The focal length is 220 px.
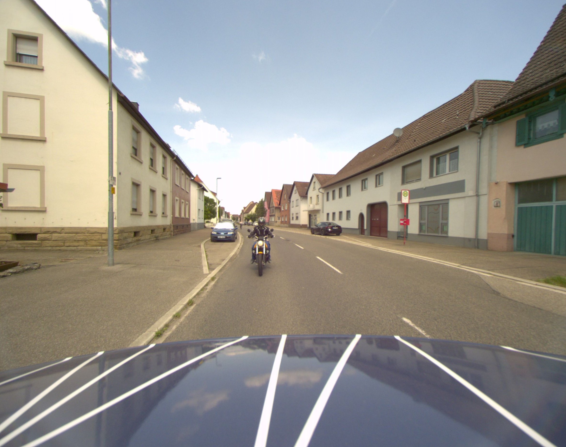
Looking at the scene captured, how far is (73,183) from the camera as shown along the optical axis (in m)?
9.38

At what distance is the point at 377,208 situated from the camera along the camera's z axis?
757 inches

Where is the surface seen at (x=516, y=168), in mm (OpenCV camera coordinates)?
(9577, -2234, 8908)

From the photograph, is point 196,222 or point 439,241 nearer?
point 439,241

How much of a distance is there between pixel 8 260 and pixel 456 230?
63.2ft

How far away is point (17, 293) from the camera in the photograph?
4622 millimetres

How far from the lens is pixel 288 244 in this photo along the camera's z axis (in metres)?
15.1

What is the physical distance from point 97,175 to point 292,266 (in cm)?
930

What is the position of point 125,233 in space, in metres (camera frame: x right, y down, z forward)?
(-7.55, 0.50, 10.57)

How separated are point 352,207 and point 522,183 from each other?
14.3 metres

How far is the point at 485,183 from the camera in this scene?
32.7 ft

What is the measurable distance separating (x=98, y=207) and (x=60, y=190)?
148 cm

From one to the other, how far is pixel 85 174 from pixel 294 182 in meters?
38.1

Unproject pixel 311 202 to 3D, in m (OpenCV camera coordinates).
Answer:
(4.83, -3.43, 36.45)

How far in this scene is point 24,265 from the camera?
7347 mm

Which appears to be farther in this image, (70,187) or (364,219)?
(364,219)

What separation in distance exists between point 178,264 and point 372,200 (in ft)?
54.8

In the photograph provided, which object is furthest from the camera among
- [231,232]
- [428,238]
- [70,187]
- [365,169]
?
[365,169]

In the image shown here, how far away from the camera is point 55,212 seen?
30.4ft

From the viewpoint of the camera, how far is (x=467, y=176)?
426 inches

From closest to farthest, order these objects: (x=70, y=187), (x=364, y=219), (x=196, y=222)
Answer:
(x=70, y=187)
(x=364, y=219)
(x=196, y=222)

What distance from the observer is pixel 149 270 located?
694cm

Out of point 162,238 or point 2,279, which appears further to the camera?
point 162,238
